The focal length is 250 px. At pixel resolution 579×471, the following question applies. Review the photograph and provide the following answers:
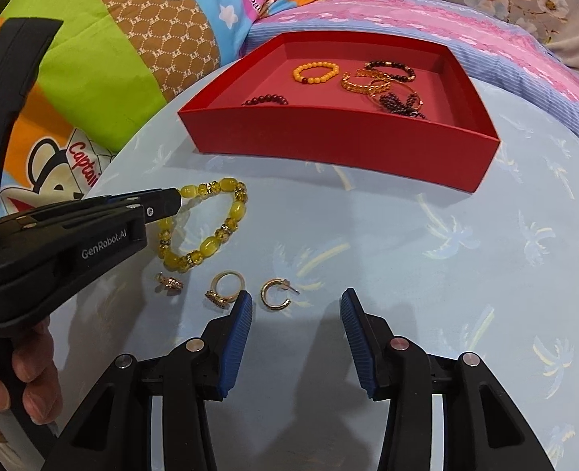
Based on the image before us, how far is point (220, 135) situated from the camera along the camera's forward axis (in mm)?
185

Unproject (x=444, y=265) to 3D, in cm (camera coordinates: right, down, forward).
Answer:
(8.9, 1.7, 12.3)

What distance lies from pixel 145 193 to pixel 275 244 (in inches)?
3.34

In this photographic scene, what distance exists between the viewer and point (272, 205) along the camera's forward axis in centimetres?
16.7

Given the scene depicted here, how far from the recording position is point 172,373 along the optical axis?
0.198 ft

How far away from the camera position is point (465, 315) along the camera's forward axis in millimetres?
106

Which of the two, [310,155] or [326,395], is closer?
[326,395]

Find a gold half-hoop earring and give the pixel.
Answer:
(274, 293)

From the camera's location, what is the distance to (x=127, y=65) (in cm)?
23.2

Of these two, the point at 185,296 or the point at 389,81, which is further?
the point at 389,81

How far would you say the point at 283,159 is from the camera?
0.614 feet

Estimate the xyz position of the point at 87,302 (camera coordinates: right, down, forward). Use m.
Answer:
(-0.172, 0.056, 0.154)

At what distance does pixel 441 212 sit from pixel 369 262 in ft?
0.204

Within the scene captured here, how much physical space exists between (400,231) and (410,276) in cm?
2.9

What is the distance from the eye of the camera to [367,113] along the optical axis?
0.413 feet

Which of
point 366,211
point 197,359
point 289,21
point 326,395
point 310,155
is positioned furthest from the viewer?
point 289,21

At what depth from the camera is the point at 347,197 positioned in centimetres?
15.9

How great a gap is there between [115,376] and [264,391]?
77 millimetres

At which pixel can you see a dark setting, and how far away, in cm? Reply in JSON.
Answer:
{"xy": [224, 291], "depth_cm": 14.1}
